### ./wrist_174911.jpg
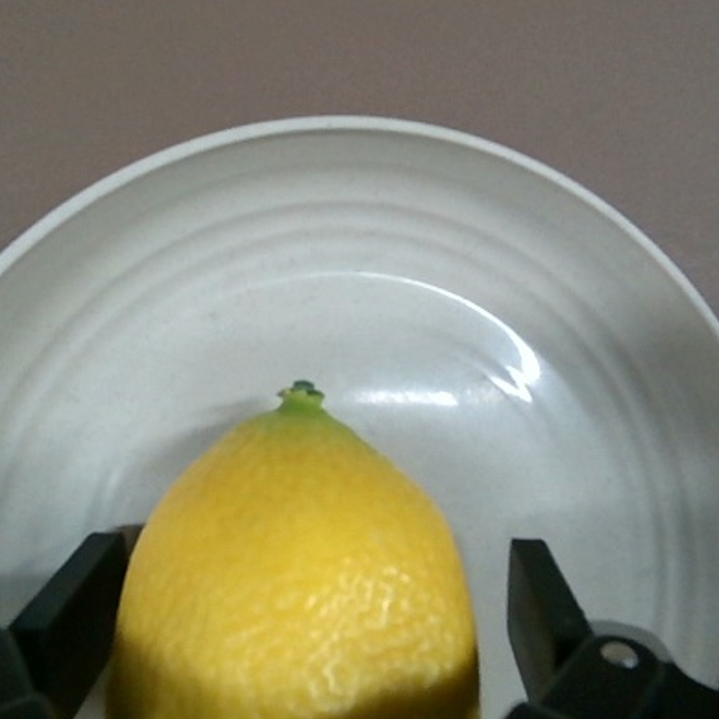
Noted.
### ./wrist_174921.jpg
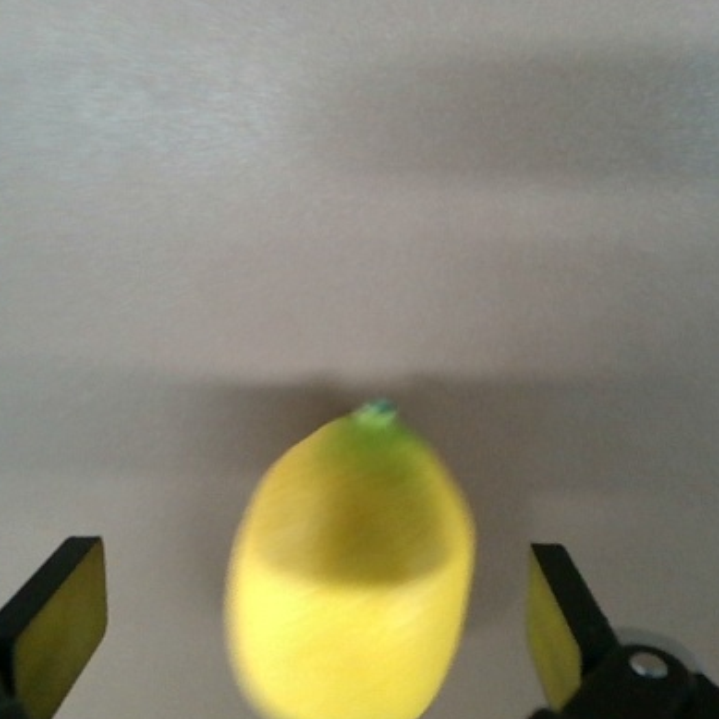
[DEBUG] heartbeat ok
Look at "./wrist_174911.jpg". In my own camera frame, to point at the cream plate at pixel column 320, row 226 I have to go up.
